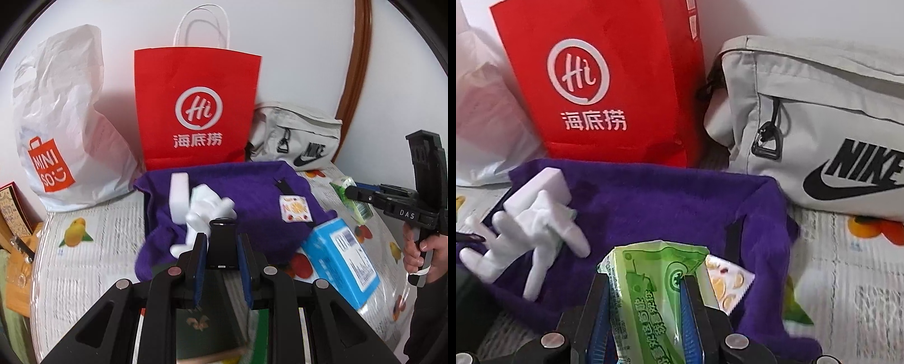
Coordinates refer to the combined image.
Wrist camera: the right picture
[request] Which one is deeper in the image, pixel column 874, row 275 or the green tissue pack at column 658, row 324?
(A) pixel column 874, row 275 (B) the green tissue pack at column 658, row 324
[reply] A
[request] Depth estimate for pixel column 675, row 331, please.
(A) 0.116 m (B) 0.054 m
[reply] A
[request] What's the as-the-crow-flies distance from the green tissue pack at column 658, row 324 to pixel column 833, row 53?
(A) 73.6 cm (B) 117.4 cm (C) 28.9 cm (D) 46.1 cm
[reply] C
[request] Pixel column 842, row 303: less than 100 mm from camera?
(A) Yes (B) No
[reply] B
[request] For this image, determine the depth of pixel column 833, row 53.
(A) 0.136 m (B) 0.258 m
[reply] B
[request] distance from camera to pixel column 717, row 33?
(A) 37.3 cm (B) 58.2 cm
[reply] A
